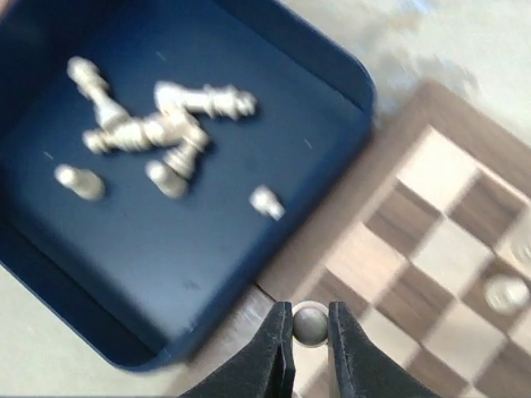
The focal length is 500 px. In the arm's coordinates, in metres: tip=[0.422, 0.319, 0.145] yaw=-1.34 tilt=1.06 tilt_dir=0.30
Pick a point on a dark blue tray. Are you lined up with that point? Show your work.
Dark blue tray: pixel (142, 262)
Where the gripper would land if it went straight down: (339, 326)
Error right in the picture ≈ -0.114 m
Error up in the picture ≈ 0.036 m
Picture right, in the arm's axes = (cos(yaw), sin(yaw)) = (cos(-1.34), sin(-1.34)) = (0.229, -0.973)
Picture up, in the arm's axes = (-sin(yaw), cos(yaw)) = (0.973, 0.229)
Move = error right * picture right + error up * picture up = -0.114 * (0.229, -0.973) + 0.036 * (0.973, 0.229) = (0.009, 0.119) m
Target = tip + move = (0.422, 0.319) + (0.009, 0.119) = (0.431, 0.438) m
Distance to move = sqrt(0.009^2 + 0.119^2) = 0.119 m
Lined up (within 0.02 m)? 0.119 >= 0.02, so no
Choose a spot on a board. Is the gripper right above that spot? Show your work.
Board: pixel (462, 192)
Where the gripper would land if it went straight down: (339, 326)
Error right in the picture ≈ 0.066 m
Error up in the picture ≈ 0.067 m
Picture right, in the arm's axes = (cos(yaw), sin(yaw)) = (cos(-1.34), sin(-1.34)) = (0.229, -0.973)
Picture up, in the arm's axes = (-sin(yaw), cos(yaw)) = (0.973, 0.229)
Move = error right * picture right + error up * picture up = 0.066 * (0.229, -0.973) + 0.067 * (0.973, 0.229) = (0.080, -0.049) m
Target = tip + move = (0.422, 0.319) + (0.080, -0.049) = (0.502, 0.270) m
Distance to move = sqrt(0.080^2 + (-0.049)^2) = 0.094 m
Lined up (within 0.02 m)? 0.094 >= 0.02, so no
